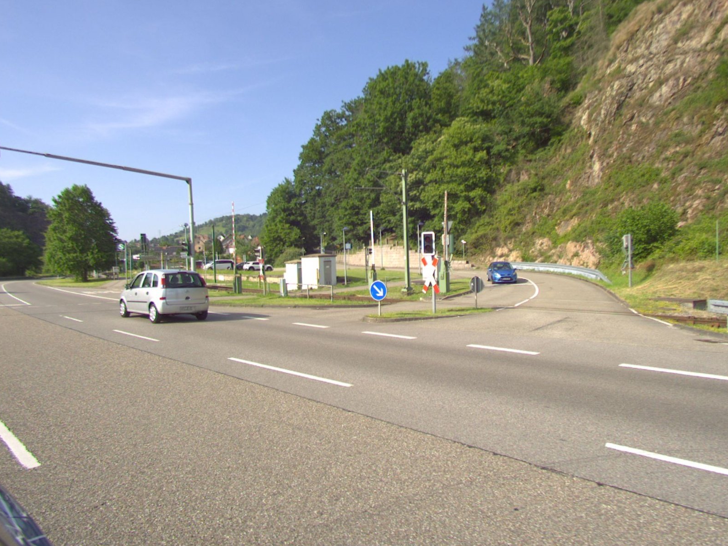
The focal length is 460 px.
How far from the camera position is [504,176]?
5312cm

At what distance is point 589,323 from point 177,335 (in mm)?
10649

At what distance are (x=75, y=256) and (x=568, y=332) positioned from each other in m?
76.2

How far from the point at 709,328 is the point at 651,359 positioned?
195 inches

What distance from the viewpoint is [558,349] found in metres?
8.60

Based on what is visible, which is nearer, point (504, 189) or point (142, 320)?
point (142, 320)

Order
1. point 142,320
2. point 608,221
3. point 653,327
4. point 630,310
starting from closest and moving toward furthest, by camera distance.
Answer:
point 653,327, point 142,320, point 630,310, point 608,221

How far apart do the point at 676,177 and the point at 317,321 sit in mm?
31934

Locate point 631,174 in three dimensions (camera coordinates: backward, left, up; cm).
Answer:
(-3857, -2255, 810)

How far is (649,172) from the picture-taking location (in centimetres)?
3664

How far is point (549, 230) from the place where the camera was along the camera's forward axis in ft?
151

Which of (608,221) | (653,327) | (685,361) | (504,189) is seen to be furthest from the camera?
(504,189)

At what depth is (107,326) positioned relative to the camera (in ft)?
38.9

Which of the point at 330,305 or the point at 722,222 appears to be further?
the point at 722,222

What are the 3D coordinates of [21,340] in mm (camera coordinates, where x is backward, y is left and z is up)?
(-9445, 7103, -1360)

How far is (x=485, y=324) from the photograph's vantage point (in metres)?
12.5

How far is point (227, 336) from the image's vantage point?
33.0ft

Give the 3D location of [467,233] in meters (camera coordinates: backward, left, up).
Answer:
(-53.80, -12.26, 4.52)

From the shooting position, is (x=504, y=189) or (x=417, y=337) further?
(x=504, y=189)

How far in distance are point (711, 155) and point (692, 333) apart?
27953 mm

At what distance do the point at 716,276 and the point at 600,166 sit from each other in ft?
86.1

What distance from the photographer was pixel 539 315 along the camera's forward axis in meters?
14.6

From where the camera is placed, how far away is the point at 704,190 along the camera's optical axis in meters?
29.8
